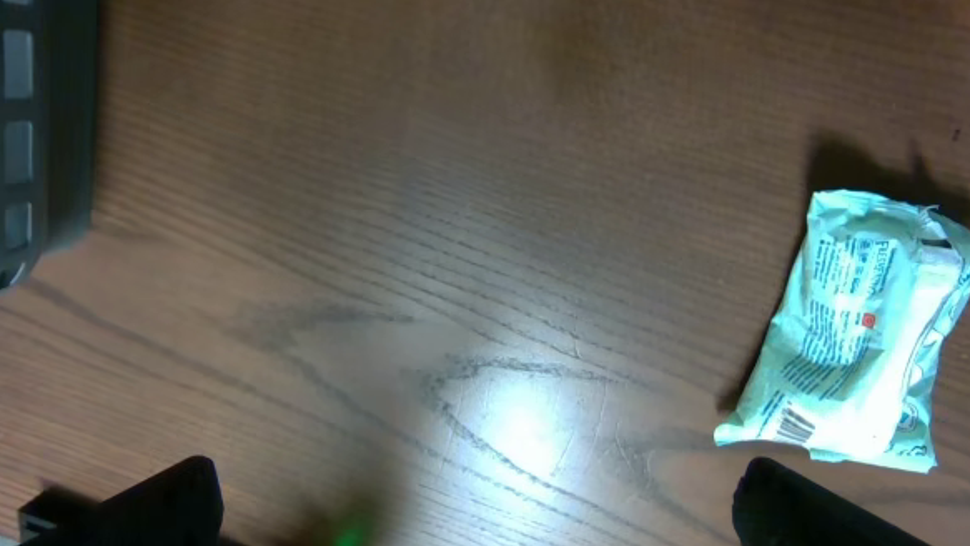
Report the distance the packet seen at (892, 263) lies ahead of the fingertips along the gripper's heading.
Moving straight along its axis, the tool tip reaches the level of the packet seen at (892, 263) after 115 mm.
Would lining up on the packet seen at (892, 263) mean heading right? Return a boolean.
True
